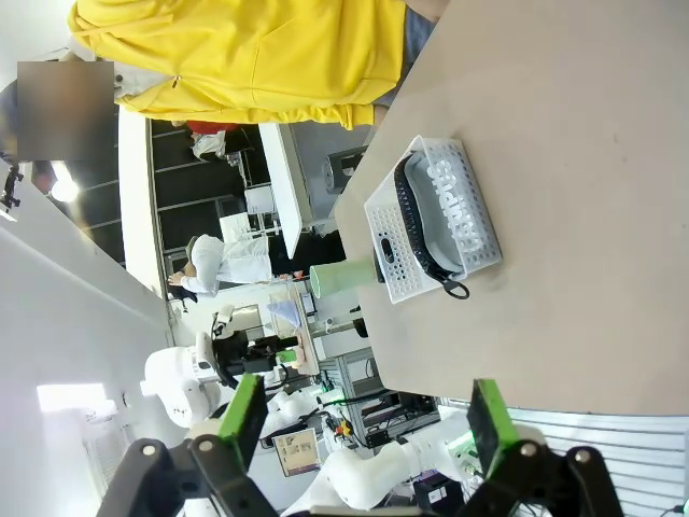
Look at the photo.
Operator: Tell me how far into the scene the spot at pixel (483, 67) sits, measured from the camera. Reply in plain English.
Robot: 443 mm or so.
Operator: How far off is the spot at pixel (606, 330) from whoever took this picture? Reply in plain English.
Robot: Approximately 353 mm.
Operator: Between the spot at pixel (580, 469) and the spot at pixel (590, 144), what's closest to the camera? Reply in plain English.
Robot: It's the spot at pixel (580, 469).
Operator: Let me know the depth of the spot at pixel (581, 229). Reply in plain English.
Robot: Somewhere near 369 mm.
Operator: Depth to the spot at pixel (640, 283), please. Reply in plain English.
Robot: Roughly 301 mm.
